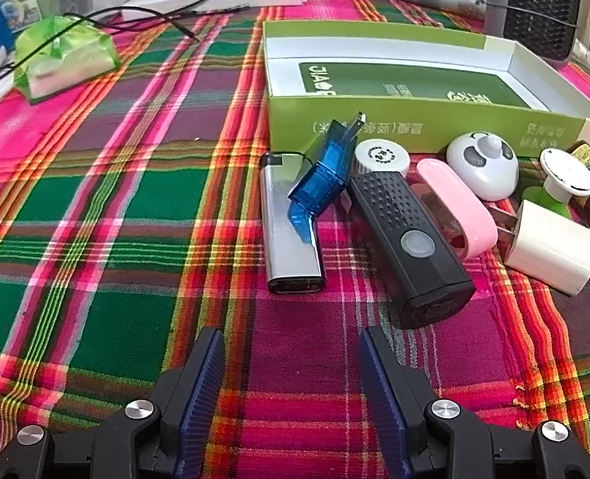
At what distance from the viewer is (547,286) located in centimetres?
14.0

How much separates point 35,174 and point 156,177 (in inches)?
3.53

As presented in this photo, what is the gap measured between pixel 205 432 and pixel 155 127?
19.3 centimetres

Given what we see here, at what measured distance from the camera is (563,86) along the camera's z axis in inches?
9.13

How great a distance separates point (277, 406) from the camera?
0.11m

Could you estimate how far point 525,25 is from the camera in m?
0.30

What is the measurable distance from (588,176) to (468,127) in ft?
0.24

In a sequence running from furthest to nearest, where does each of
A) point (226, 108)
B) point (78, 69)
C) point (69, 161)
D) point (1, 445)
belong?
point (78, 69), point (226, 108), point (69, 161), point (1, 445)

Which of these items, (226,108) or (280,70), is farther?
(280,70)

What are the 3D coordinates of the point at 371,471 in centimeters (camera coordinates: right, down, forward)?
(2.3, 7.0, 9.7)

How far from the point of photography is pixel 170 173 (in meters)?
0.19

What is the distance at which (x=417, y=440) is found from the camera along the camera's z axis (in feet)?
0.23

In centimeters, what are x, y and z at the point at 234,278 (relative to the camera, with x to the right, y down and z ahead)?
(-2.3, 1.5, 14.5)

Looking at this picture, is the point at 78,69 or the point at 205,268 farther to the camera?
the point at 78,69

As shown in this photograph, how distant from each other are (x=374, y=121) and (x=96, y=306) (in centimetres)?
15.9

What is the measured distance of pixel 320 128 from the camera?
0.19 meters

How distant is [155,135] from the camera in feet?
0.70
